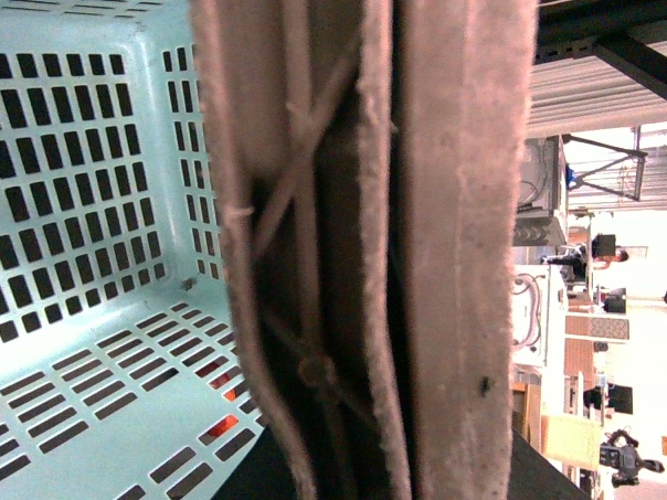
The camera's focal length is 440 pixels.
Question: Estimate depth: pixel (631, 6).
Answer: 594 mm.

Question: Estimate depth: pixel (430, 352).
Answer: 51 mm.

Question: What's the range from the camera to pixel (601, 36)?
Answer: 622 mm.

